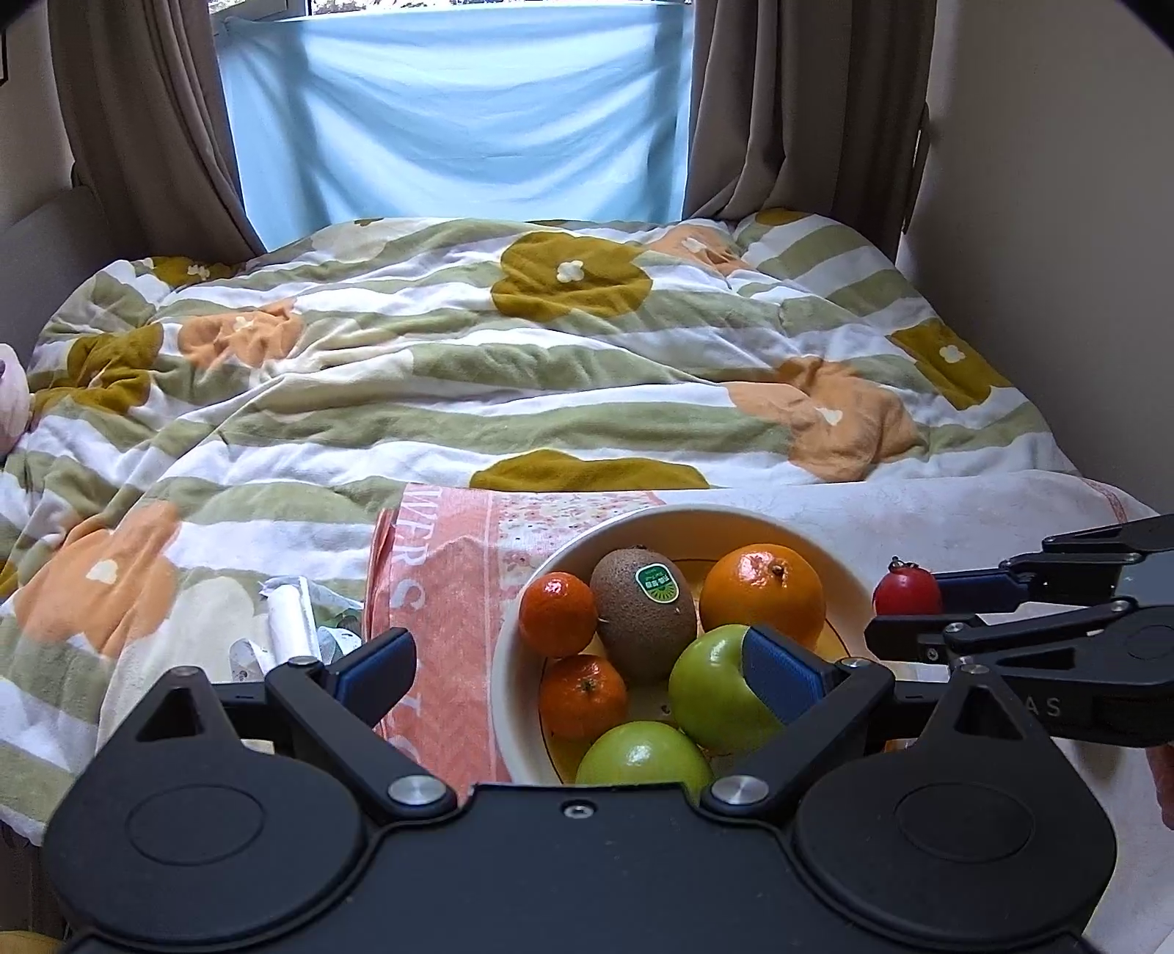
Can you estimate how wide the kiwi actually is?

0.045 m.

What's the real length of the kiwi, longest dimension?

0.065 m.

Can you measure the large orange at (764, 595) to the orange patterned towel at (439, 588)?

0.169 m.

